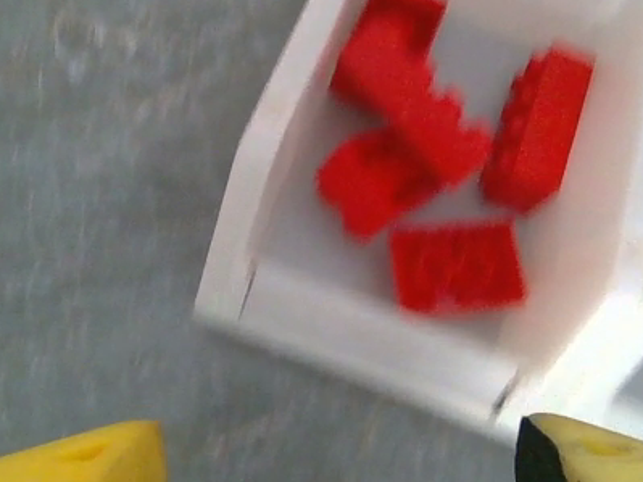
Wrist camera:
After going 230 millimeters forward, am I still short of the far-edge bin seen at (292, 313)?
No.
The far-edge bin seen at (292, 313), left or right of the fingertips, and how much in millimetres? Number only. Positive means right.
-14
